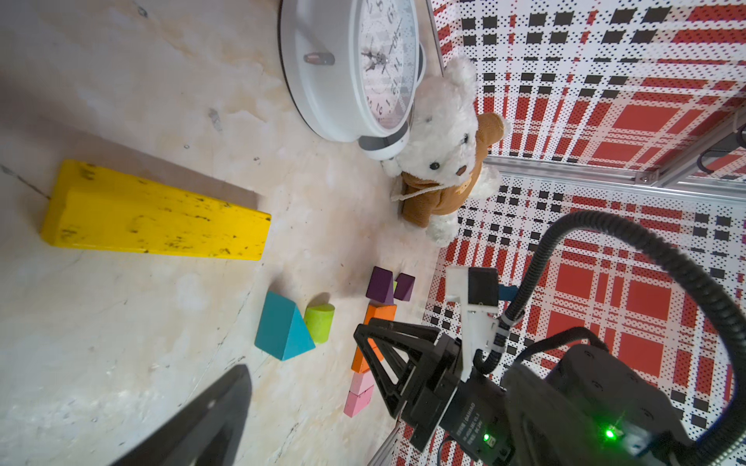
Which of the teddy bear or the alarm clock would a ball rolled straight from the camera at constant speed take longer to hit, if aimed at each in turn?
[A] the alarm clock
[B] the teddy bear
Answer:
[B] the teddy bear
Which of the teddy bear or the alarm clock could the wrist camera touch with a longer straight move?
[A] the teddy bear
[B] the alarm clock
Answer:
[A] the teddy bear
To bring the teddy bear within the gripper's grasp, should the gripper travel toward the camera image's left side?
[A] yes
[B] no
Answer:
[B] no
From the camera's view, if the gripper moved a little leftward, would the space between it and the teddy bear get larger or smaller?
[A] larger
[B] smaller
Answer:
[A] larger
